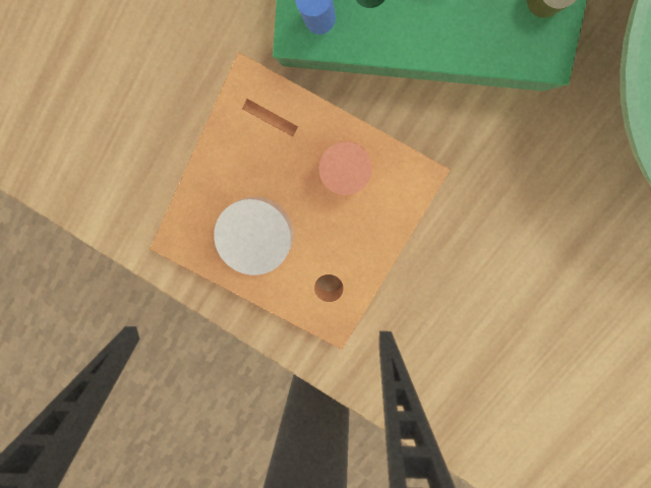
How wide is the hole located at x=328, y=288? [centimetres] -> approx. 1.7 centimetres
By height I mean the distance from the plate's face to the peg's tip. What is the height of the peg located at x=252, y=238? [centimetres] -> approx. 1.1 centimetres
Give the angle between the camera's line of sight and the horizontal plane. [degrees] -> approx. 76 degrees
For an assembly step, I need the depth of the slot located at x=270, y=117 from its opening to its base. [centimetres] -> approx. 0.7 centimetres
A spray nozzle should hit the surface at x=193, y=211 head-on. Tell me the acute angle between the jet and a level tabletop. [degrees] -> approx. 90 degrees
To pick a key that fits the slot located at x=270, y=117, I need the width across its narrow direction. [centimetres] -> approx. 0.6 centimetres
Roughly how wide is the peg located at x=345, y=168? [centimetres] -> approx. 2.6 centimetres
